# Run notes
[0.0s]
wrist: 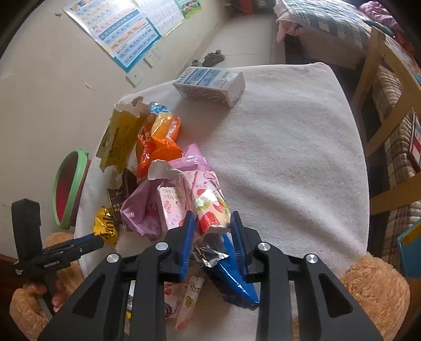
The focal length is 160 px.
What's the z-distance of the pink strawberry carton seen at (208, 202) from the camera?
about 0.126 m
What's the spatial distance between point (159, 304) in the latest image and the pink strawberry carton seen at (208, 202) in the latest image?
about 0.087 m
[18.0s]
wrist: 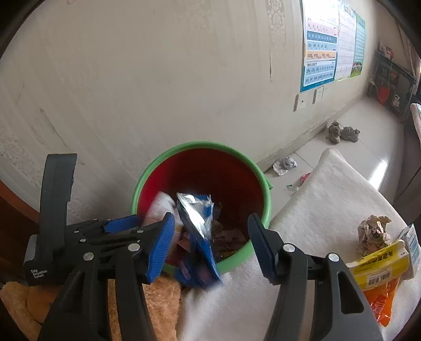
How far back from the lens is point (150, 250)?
about 0.070 m
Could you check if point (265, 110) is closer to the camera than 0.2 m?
no
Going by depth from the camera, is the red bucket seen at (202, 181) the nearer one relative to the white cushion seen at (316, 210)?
no
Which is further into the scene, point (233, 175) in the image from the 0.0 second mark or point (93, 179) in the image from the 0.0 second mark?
point (93, 179) in the image from the 0.0 second mark
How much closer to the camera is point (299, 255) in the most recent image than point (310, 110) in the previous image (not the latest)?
0.118 m
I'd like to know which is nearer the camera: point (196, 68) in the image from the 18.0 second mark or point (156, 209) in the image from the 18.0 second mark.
point (156, 209) in the image from the 18.0 second mark
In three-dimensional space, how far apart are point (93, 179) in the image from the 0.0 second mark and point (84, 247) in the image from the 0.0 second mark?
about 0.220 m
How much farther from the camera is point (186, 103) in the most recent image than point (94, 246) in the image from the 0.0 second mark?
0.203 m
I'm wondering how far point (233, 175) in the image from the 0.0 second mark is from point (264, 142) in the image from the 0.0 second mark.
about 0.058 m
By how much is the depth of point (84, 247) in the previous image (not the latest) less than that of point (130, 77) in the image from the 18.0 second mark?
0.110 m
